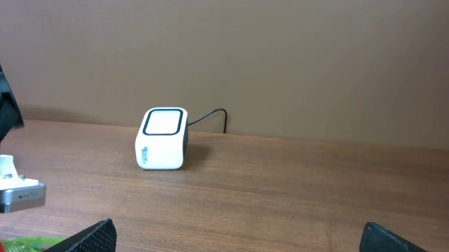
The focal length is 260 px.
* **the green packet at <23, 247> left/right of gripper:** left
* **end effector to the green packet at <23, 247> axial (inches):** 4.9
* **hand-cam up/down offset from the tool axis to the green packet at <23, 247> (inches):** 5.7 down
